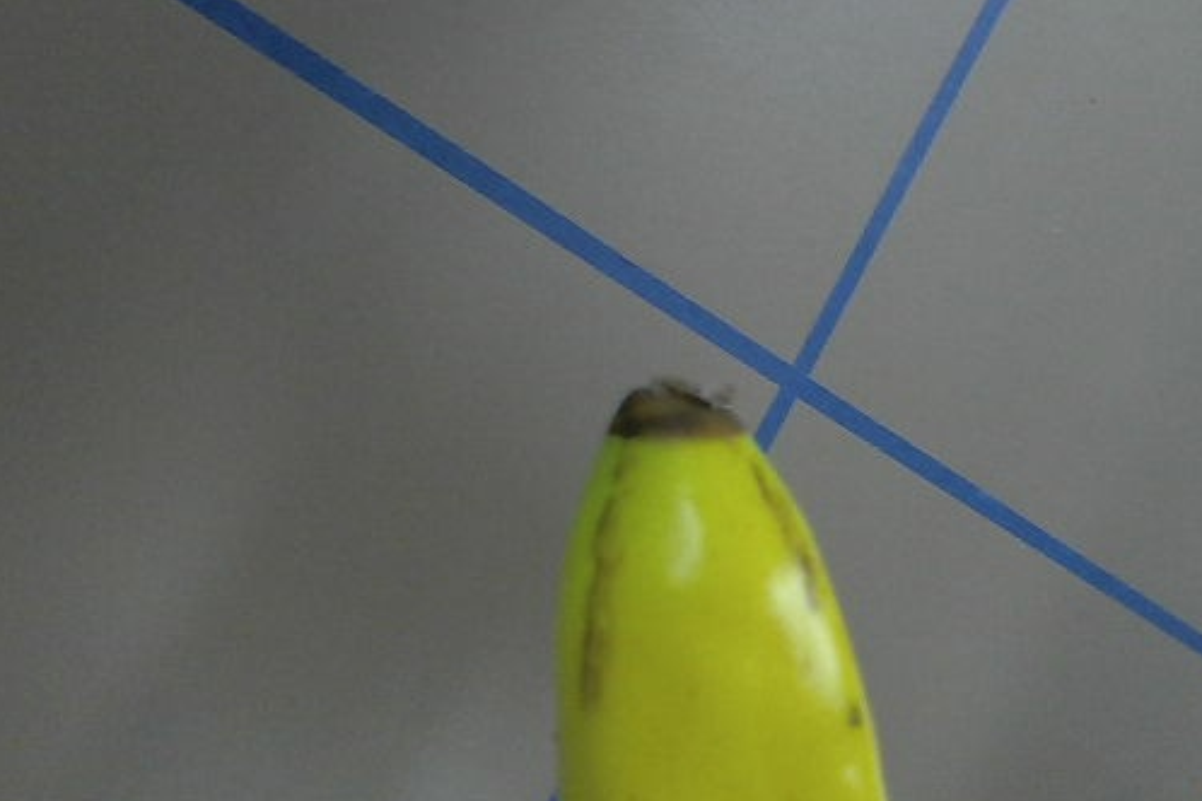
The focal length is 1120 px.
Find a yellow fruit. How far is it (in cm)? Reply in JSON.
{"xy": [715, 727], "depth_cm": 17.0}
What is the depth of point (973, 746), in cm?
54.7
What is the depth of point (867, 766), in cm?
17.9
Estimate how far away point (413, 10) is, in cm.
38.3
